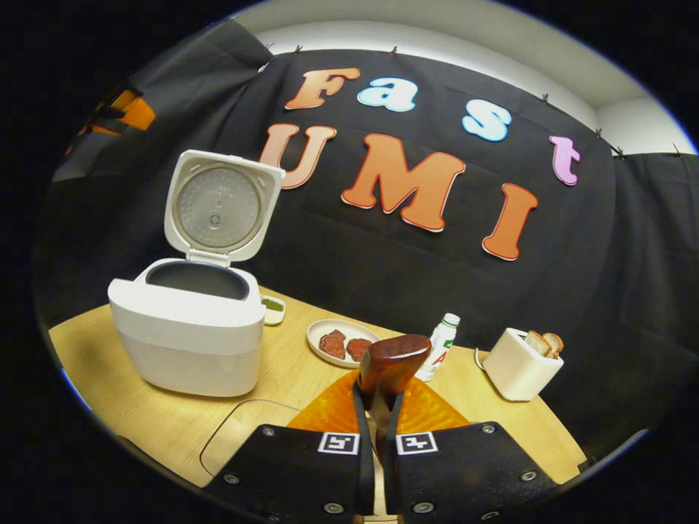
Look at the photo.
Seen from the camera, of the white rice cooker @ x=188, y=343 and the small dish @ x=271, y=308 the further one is the small dish.
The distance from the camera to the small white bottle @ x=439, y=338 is 44.8 centimetres.
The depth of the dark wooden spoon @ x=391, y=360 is 8.3 centimetres.
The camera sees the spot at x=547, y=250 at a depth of 64.9 centimetres.
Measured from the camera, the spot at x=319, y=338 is 56.3 centimetres away.
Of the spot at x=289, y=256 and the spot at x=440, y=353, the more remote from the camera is the spot at x=289, y=256.
